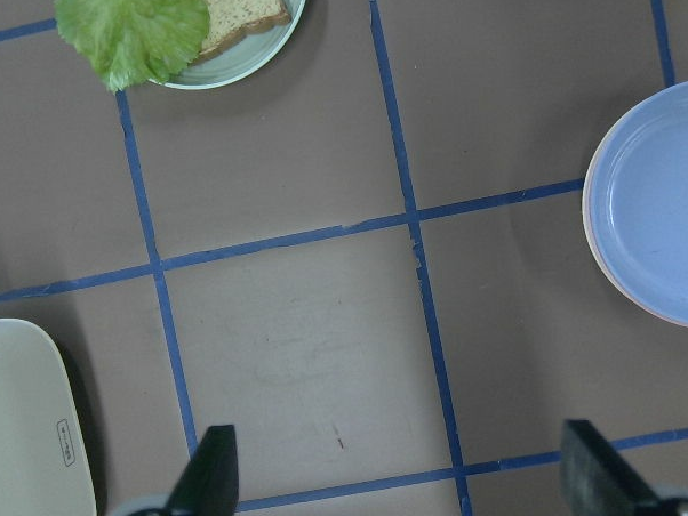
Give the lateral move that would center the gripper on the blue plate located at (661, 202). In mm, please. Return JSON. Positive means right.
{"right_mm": 252}
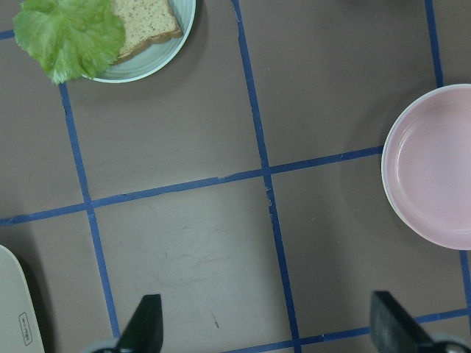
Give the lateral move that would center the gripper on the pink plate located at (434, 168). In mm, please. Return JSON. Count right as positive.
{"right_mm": 241}
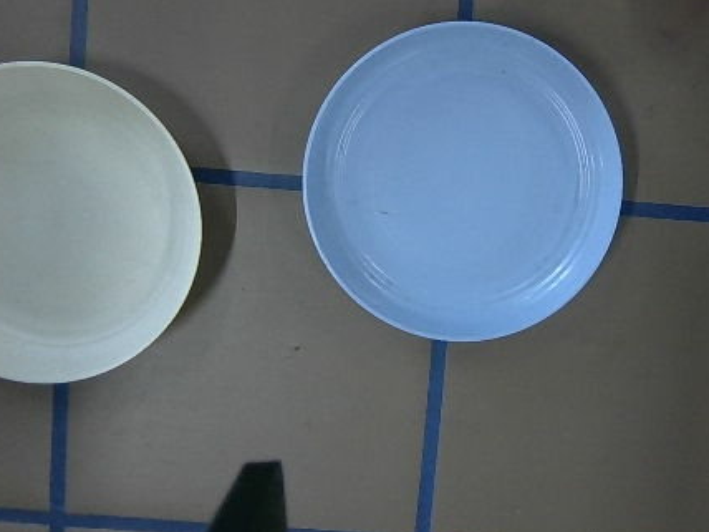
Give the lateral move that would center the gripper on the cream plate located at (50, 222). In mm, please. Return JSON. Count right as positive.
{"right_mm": -275}
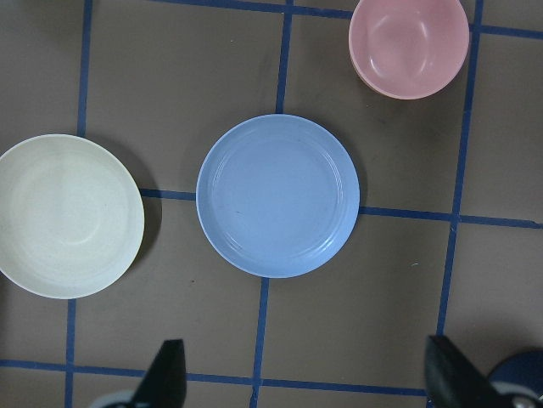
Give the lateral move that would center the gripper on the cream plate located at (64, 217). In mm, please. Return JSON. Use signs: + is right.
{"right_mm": -276}
